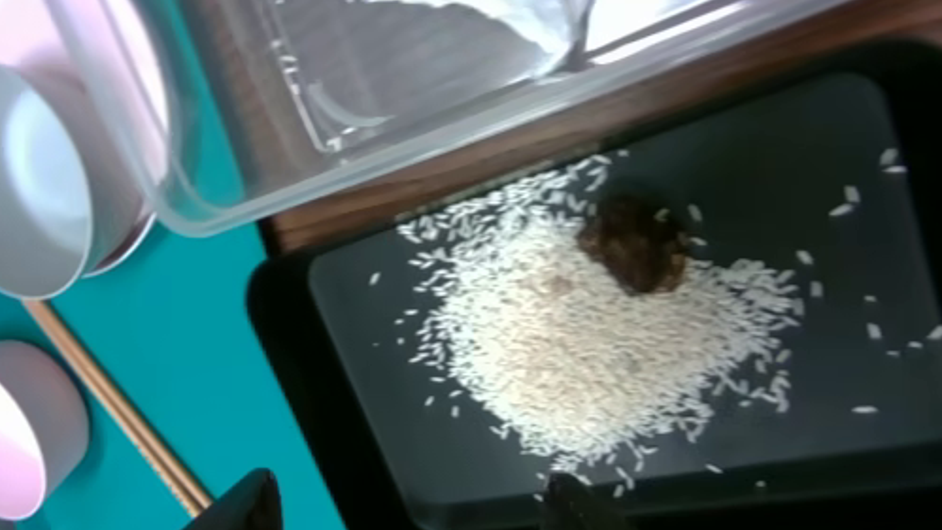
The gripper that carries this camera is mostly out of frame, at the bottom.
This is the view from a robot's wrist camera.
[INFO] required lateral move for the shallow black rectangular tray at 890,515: Right.
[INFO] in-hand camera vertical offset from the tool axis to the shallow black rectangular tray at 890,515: Down: 115 mm.
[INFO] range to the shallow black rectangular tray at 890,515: 242 mm.
